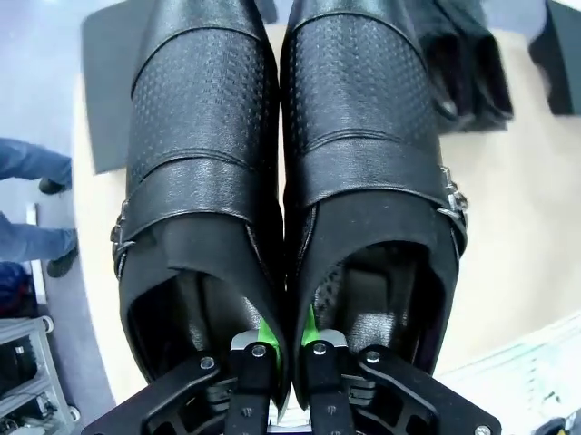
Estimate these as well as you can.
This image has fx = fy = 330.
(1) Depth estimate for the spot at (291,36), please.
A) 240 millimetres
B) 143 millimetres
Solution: B)
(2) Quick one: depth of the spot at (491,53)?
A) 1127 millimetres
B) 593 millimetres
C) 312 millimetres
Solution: C)
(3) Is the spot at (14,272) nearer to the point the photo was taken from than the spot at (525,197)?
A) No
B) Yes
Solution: A)
